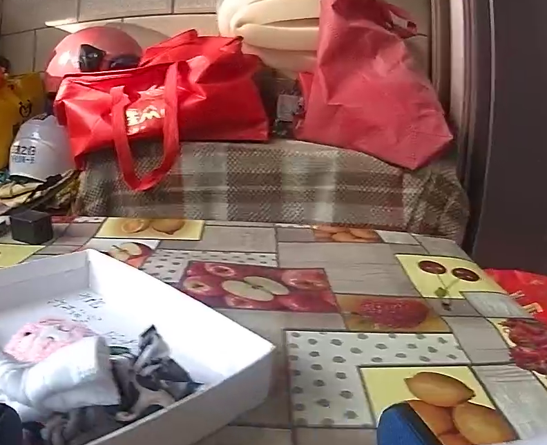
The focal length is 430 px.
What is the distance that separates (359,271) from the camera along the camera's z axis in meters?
0.506

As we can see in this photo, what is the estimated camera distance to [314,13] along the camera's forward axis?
761mm

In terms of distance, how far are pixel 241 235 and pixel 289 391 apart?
0.345 metres

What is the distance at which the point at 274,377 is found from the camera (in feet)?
0.956

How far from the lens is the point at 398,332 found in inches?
14.40

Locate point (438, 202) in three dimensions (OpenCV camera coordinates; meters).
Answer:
(0.295, -0.042, 0.722)

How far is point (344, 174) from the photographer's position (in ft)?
2.432

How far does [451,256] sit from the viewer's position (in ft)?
1.880

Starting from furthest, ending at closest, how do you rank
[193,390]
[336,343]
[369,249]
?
[369,249] > [336,343] > [193,390]

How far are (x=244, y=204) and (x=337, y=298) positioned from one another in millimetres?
388

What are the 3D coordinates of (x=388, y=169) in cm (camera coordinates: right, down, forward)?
(20.0, -9.4, 71.9)

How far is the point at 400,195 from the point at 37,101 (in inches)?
34.58

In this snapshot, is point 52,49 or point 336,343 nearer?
point 336,343

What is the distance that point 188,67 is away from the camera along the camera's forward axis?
29.05 inches

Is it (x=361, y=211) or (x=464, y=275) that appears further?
(x=361, y=211)

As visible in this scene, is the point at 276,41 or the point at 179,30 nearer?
the point at 276,41

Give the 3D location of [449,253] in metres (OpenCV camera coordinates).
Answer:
(0.260, 0.037, 0.586)

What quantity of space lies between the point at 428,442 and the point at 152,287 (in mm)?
283

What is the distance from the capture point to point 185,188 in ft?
2.550

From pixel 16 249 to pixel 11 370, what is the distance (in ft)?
1.315

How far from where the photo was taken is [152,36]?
0.916m

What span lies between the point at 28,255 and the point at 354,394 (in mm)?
442

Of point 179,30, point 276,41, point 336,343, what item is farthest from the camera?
point 179,30
